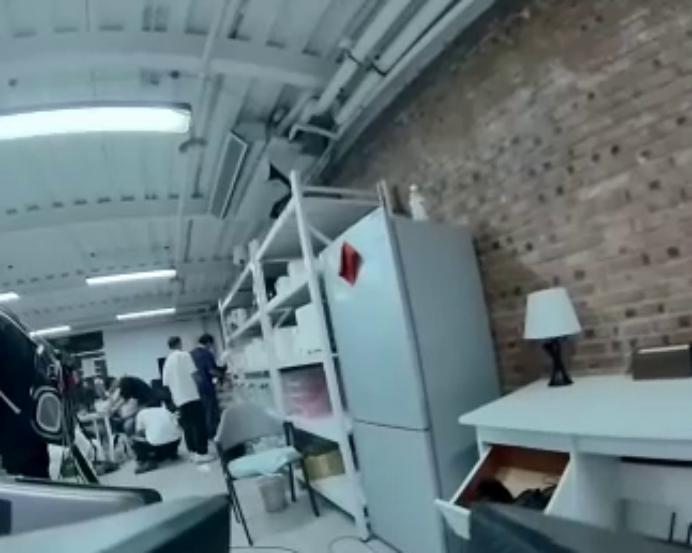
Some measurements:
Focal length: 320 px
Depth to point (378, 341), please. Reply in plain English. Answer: Depth: 4.0 feet.
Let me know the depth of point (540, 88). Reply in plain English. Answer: Somewhere near 3.8 feet.
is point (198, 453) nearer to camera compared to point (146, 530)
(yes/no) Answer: no
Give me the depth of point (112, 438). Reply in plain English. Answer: 11.7 feet.
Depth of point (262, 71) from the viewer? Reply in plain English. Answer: About 5.7 feet from the camera.
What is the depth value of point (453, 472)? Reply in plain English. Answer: Roughly 3.4 feet from the viewpoint.
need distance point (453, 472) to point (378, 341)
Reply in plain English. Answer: Roughly 1.9 feet in a straight line.
